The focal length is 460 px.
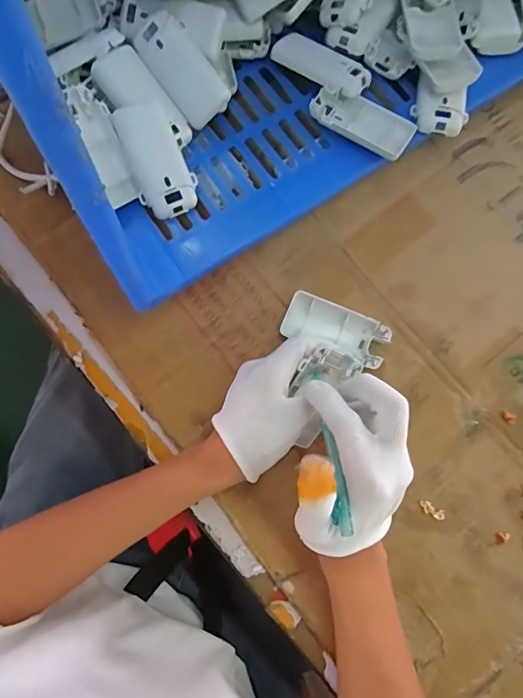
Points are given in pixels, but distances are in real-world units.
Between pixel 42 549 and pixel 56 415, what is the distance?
10.04 inches

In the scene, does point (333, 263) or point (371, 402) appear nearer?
point (371, 402)

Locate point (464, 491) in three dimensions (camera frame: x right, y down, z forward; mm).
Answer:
(174, 123, 401)

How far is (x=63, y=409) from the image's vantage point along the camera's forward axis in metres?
0.568

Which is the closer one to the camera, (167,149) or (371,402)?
(371,402)

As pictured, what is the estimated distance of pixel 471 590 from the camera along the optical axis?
383 millimetres

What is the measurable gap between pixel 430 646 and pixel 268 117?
19.12 inches

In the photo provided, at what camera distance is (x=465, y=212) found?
0.463m

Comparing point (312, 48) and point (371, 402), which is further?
point (312, 48)

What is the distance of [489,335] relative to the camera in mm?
432

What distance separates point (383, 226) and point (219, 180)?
0.538 feet

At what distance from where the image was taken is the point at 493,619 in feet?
1.246

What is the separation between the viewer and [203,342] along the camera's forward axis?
1.412ft

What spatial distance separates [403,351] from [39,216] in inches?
14.47

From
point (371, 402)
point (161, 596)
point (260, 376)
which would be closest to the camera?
point (371, 402)

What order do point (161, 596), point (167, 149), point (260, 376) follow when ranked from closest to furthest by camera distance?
point (260, 376), point (167, 149), point (161, 596)

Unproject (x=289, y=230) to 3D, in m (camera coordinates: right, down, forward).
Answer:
(0.026, -0.114, 0.451)

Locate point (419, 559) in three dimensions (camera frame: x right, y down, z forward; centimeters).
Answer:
(13.3, 17.7, 38.9)

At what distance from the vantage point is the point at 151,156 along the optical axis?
39.7cm

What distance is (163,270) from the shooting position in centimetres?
40.1

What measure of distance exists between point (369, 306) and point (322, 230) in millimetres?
86

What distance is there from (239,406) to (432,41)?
364 millimetres

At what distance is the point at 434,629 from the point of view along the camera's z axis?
37.6 cm
